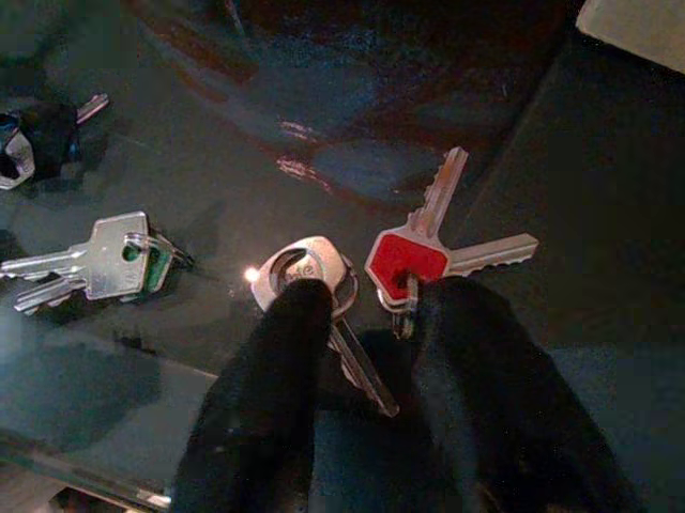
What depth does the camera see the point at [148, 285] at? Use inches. Around 4.9 inches.
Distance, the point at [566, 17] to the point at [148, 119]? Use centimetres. Somewhere around 14.4 centimetres.
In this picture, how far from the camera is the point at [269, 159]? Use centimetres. Close to 14.1 centimetres.
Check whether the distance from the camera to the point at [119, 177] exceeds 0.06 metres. yes
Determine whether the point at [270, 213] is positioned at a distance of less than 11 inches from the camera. yes
